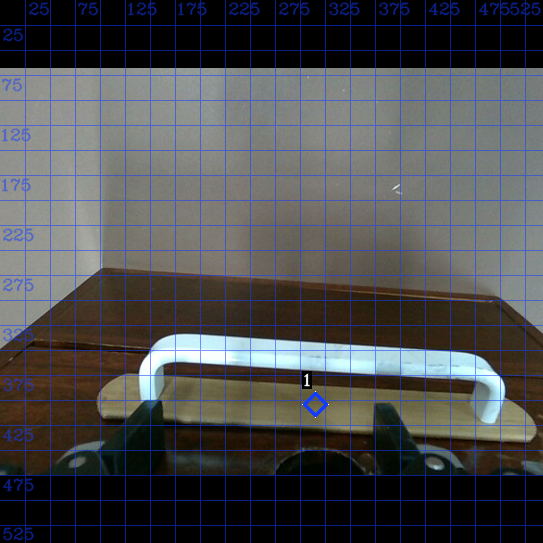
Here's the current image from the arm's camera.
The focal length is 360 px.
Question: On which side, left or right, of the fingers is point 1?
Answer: Right

